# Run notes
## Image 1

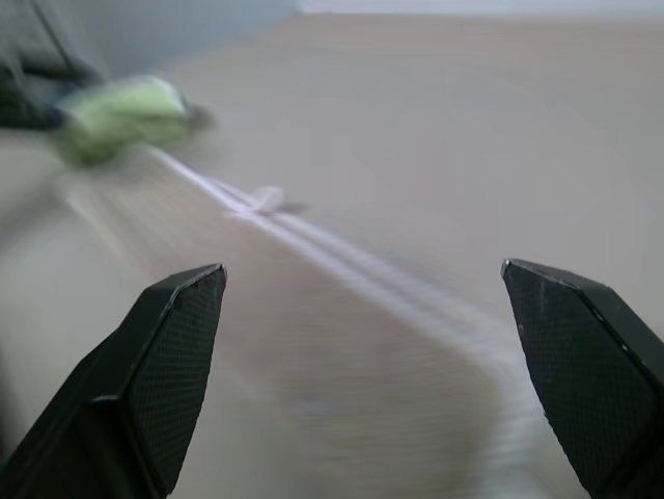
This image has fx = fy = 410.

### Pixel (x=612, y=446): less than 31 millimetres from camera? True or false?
False.

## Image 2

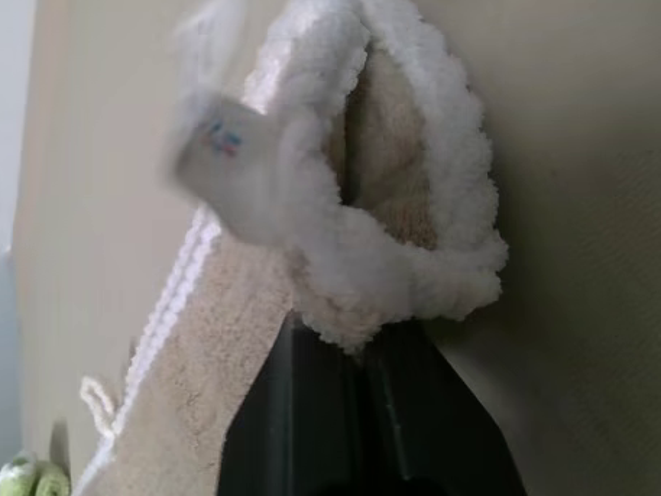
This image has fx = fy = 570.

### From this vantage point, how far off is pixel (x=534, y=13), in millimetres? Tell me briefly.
About 83 millimetres from the camera.

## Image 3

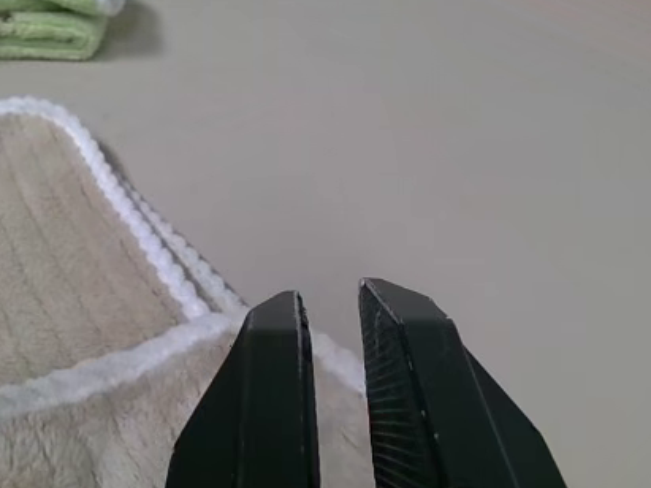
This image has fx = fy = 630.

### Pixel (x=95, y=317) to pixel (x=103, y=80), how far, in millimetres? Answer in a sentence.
It's about 207 millimetres.

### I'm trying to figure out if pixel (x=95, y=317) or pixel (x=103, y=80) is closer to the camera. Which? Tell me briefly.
Closer: pixel (x=95, y=317)

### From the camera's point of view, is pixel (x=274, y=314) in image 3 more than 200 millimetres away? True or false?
False.

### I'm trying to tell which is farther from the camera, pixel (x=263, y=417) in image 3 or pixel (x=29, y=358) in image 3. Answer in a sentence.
Pixel (x=29, y=358) in image 3 is the farther one.

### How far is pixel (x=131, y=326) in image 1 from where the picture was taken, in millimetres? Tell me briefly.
Approximately 67 millimetres.

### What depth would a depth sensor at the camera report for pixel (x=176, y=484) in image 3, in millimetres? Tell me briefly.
Roughly 61 millimetres.

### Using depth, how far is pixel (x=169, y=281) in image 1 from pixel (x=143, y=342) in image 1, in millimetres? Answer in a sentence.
That's roughly 19 millimetres.

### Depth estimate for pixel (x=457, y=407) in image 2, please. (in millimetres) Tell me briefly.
Roughly 64 millimetres.

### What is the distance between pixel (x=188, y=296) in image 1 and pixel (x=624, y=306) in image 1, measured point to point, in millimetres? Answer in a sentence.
The distance is about 79 millimetres.

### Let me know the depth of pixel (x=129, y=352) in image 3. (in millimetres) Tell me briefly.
Estimated at 187 millimetres.

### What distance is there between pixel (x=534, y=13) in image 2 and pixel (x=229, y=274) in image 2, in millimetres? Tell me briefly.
Straight line: 74 millimetres.

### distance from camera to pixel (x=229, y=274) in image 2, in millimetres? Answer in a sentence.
Its depth is about 123 millimetres.

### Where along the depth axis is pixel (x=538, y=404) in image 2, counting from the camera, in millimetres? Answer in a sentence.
Its depth is about 82 millimetres.

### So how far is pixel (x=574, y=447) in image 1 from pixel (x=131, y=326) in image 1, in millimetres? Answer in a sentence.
It's about 80 millimetres.

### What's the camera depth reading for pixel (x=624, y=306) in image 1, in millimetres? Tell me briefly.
Somewhere near 70 millimetres.

